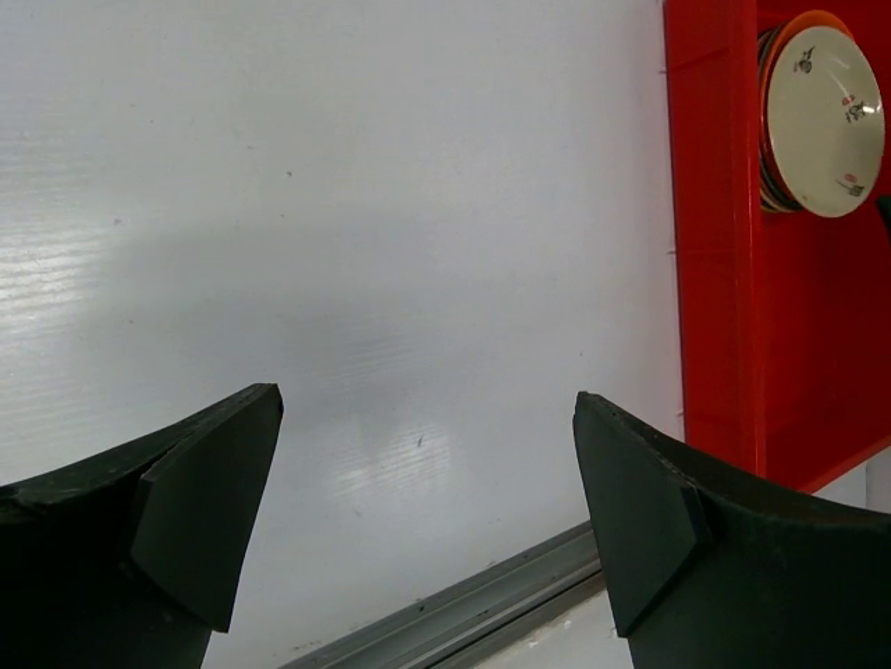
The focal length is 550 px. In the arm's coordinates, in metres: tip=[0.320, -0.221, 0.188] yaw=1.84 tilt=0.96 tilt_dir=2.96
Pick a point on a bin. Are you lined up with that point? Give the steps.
Bin: pixel (712, 209)
Where the gripper would land if lowered vertically: (268, 353)
Gap right in the image: about 0.320 m
Gap up in the image: about 0.103 m
Image right, in the arm's axes = (cos(yaw), sin(yaw)) = (cos(1.84), sin(1.84)) = (-0.266, 0.964)
Image up, in the arm's axes = (-sin(yaw), cos(yaw)) = (-0.964, -0.266)
Move = gap right * image right + gap up * image up = 0.320 * (-0.266, 0.964) + 0.103 * (-0.964, -0.266) = (-0.184, 0.281) m
New position = tip + move = (0.320, -0.221) + (-0.184, 0.281) = (0.136, 0.060) m
Distance to move = sqrt((-0.184)^2 + 0.281^2) = 0.336 m
Lined up (within 0.02 m)? 0.336 >= 0.02, so no
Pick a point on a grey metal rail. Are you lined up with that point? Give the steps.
Grey metal rail: pixel (472, 606)
Where the gripper would land if lowered vertically: (268, 353)
Gap right in the image: about 0.142 m
Gap up in the image: about -0.186 m
Image right, in the arm's axes = (cos(yaw), sin(yaw)) = (cos(1.84), sin(1.84)) = (-0.266, 0.964)
Image up, in the arm's axes = (-sin(yaw), cos(yaw)) = (-0.964, -0.266)
Move = gap right * image right + gap up * image up = 0.142 * (-0.266, 0.964) + (-0.186) * (-0.964, -0.266) = (0.142, 0.186) m
New position = tip + move = (0.320, -0.221) + (0.142, 0.186) = (0.462, -0.035) m
Distance to move = sqrt(0.142^2 + 0.186^2) = 0.234 m
Lined up (within 0.02 m)? 0.234 >= 0.02, so no
